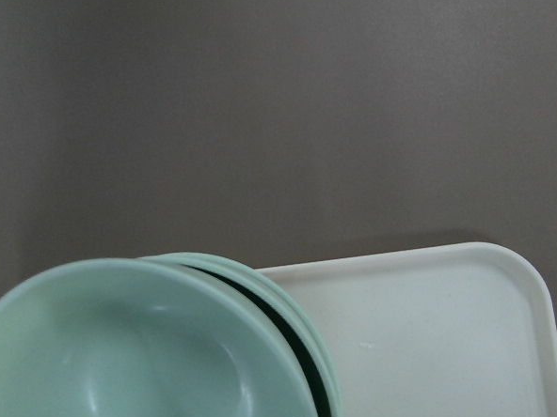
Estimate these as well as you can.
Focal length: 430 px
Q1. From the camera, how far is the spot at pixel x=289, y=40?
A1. 25.1 centimeters

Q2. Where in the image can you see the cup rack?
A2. I'd need a view that shows the cup rack, and this one doesn't.

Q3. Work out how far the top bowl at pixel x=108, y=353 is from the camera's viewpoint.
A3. 20.2 centimeters

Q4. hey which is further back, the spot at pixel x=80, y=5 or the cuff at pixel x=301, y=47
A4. I can't answer that: there isn't a cuff in the photo.

